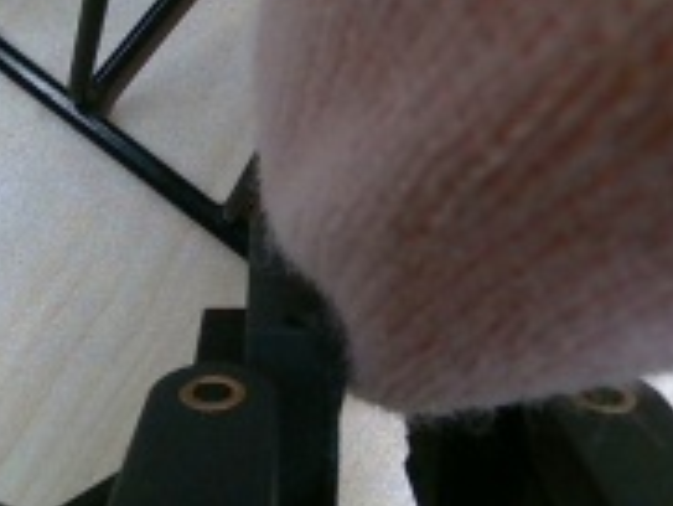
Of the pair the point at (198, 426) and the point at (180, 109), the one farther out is the point at (180, 109).
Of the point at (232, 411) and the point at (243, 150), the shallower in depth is the point at (232, 411).
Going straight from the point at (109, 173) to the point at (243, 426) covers 7.8 cm.
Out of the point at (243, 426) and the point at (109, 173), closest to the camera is the point at (243, 426).
